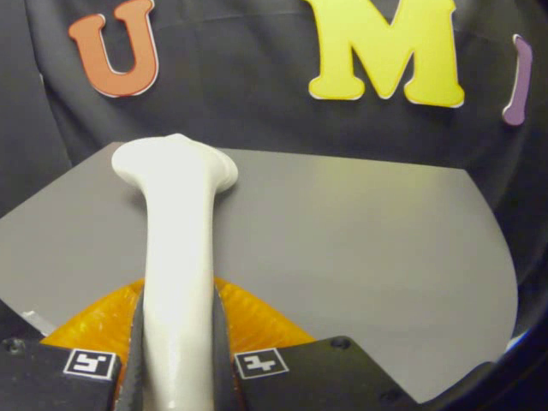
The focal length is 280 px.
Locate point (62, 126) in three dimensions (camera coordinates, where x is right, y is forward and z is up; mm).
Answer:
(-657, 648, 282)

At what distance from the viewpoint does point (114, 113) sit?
63.6cm

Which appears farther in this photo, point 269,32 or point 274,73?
point 274,73

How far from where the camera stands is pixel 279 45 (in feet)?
1.607

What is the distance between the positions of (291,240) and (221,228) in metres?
0.061

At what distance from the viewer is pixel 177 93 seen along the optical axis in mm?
588

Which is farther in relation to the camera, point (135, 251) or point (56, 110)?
point (56, 110)

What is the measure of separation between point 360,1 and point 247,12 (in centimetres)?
25.5

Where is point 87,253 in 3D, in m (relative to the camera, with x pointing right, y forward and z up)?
(-0.147, 0.186, -0.051)

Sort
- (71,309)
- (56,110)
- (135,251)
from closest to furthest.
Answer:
1. (71,309)
2. (135,251)
3. (56,110)

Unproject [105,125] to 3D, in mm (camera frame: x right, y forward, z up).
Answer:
(-464, 639, 257)

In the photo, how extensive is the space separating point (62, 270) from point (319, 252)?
20.5 cm

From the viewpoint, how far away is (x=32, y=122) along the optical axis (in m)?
0.552

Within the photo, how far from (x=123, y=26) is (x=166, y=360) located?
76.0 centimetres

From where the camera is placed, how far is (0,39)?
33.4 cm

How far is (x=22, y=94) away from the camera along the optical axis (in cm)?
49.0

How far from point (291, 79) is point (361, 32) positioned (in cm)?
20.5

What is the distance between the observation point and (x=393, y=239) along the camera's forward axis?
225 millimetres

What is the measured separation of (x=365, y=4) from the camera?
15.38 inches

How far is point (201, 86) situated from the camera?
0.572 m

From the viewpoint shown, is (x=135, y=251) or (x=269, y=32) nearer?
(x=135, y=251)

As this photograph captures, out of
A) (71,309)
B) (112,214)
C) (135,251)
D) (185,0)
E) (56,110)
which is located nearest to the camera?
(71,309)

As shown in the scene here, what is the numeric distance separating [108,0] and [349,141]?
739 mm
